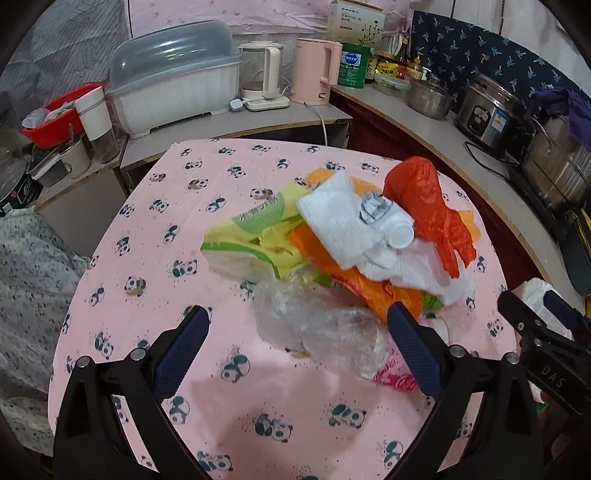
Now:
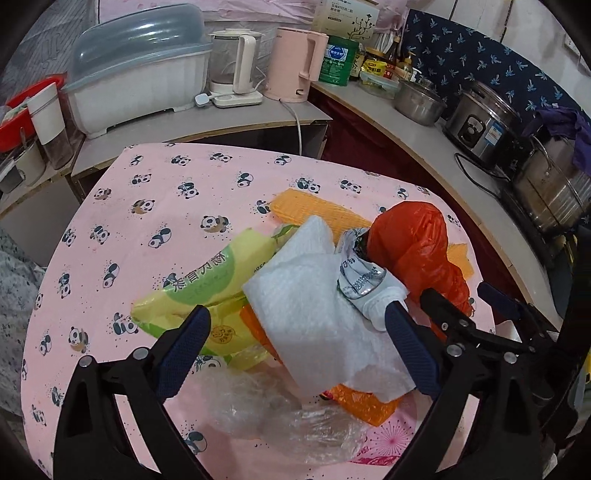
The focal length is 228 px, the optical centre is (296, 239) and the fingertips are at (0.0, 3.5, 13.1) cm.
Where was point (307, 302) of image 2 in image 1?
[339, 206]
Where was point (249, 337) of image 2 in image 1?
[295, 253]
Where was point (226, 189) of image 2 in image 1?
[268, 171]
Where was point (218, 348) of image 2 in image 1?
[271, 258]
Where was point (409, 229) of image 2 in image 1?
[407, 173]
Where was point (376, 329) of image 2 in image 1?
[391, 246]
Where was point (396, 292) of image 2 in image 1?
[402, 217]
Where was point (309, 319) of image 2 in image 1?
[340, 214]
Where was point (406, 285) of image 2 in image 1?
[412, 215]
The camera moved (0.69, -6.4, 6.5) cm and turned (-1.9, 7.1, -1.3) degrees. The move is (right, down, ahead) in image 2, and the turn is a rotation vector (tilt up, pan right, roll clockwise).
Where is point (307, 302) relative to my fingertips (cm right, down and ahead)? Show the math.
In image 1: (339, 206)
Lens distortion: small
Corrected for the turn = (339, 206) rotated by (1.9, -7.1, 1.3) degrees = (311, 199)
Disparity in y = 199 - 302 = -103 px
Pixels from centre = 199 - 239 = -40 px
Depth = (focal length * move down - pixels from centre * move ahead) / disparity = (228 * (-6.4) - (-40) * 6.5) / (-103) = (-1459.2 - (-260)) / (-103) = -1199.2 / (-103) = 11.6 cm
Right of the camera = (x - centre x) * depth / focal length = (307 - 296) * 11.6 / 228 = 0.6 cm
Down from the camera = (y - centre y) * depth / focal length = (302 - 239) * 11.6 / 228 = 3.2 cm
Offset = (right, down, depth) - fingertips = (0.6, 3.2, 11.6) - (0.0, 3.5, 13.1) = (0.6, -0.3, -1.5) cm
Between the fingers? yes
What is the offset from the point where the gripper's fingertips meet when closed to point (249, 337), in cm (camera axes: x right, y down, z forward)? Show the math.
In image 1: (295, 253)
Lens distortion: too large to triangulate
Estimated depth ~ 14.7 cm
Right of the camera ~ -3.3 cm
Down from the camera ~ 6.9 cm
Offset = (right, down, depth) - fingertips = (-3.3, 6.9, 14.7) - (0.0, 3.5, 13.1) = (-3.3, 3.4, 1.6) cm
Between the fingers? no
